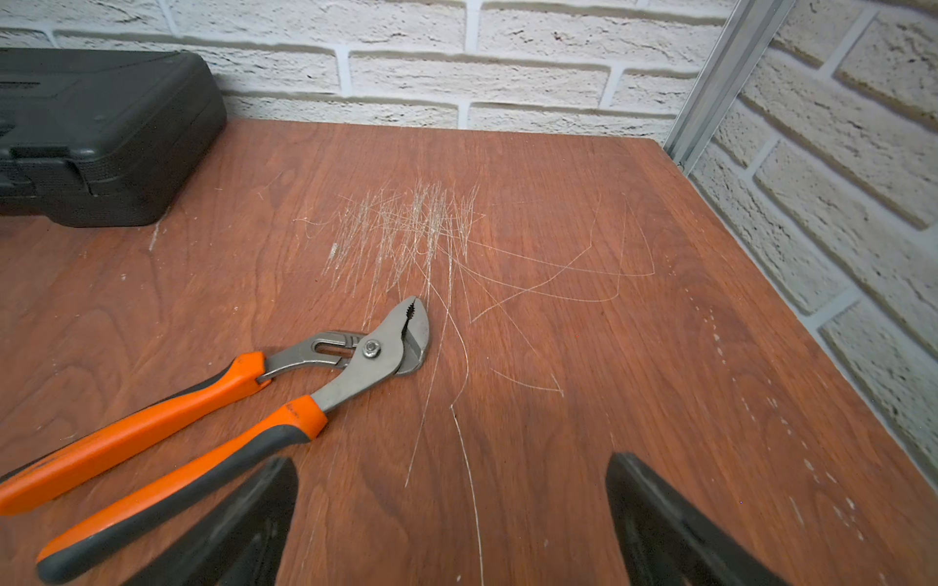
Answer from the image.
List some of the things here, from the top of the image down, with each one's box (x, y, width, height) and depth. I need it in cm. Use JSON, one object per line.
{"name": "black plastic case", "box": [0, 49, 226, 178], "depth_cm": 21.8}
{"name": "orange pliers", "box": [0, 297, 430, 286], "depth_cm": 18.7}

